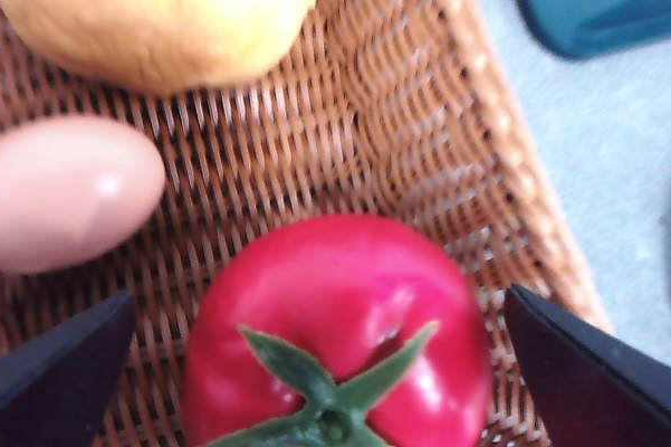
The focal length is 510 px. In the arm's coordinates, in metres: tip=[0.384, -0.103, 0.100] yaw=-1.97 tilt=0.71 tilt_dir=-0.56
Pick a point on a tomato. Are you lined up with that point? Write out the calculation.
Tomato: pixel (342, 330)
Spot straight below the gripper: (326, 301)
Gap right in the image ~ 0.002 m
Gap up in the image ~ -0.008 m
Image right, in the arm's axes = (cos(yaw), sin(yaw)) = (cos(-1.97), sin(-1.97)) = (-0.389, -0.921)
Image up, in the arm's axes = (-sin(yaw), cos(yaw)) = (0.921, -0.389)
Move = gap right * image right + gap up * image up = 0.002 * (-0.389, -0.921) + (-0.008) * (0.921, -0.389) = (-0.008, 0.001) m
Goal = tip + move = (0.384, -0.103) + (-0.008, 0.001) = (0.376, -0.102) m
Length of the move = sqrt((-0.008)**2 + 0.001**2) = 0.008 m
Lined up (within 0.02 m)? 0.008 < 0.02, so yes
